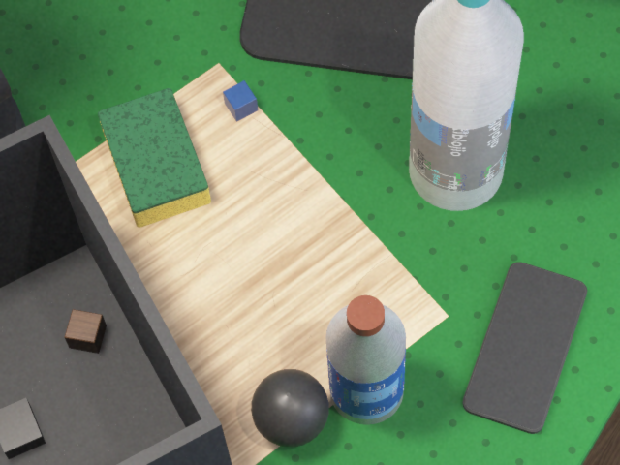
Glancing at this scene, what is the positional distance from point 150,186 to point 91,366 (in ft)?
0.57

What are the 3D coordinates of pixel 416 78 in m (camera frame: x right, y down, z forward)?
(0.088, -0.127, 1.356)

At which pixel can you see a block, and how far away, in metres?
(240, 101), 1.541 metres

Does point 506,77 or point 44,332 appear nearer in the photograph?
point 506,77

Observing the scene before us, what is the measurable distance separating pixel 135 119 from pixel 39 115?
0.11m

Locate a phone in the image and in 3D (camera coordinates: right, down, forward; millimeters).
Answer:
(525,348), at (190, 102, 1442)

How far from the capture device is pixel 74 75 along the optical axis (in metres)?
1.59

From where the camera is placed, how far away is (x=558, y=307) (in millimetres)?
1457

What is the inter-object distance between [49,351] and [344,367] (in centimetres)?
29.8

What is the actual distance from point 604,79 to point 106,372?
0.55 metres

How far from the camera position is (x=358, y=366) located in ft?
4.30

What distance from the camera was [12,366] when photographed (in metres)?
1.46

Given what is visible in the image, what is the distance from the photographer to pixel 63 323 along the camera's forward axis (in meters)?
1.47

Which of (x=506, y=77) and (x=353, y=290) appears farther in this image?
(x=353, y=290)

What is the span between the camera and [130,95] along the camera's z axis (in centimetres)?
157.6

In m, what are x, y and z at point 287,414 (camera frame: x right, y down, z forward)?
(-0.019, 0.152, 1.366)

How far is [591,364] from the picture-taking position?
1.44 m

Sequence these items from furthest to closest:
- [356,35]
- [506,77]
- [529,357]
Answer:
[356,35]
[529,357]
[506,77]

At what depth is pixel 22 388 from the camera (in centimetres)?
144.8
